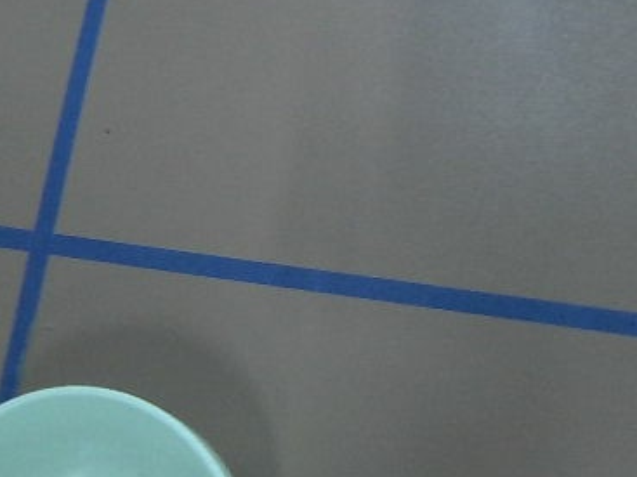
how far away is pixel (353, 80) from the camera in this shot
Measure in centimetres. about 36.8 cm
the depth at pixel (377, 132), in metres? about 0.362 m
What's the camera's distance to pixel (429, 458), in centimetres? about 33.2 cm
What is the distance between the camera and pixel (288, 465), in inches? about 13.5 in
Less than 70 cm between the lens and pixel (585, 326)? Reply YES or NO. YES
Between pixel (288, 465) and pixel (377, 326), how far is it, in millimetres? about 69 mm
